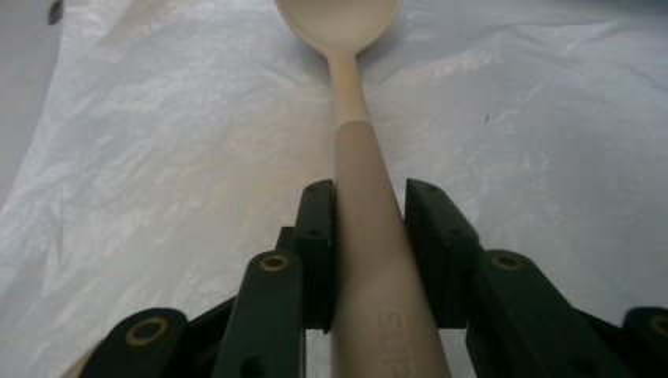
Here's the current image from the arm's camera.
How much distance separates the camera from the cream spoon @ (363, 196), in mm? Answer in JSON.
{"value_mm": 100}

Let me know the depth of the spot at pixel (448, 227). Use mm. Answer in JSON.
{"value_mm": 77}

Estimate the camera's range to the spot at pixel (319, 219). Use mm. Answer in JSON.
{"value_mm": 83}

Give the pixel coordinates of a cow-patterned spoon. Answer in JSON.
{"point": null}

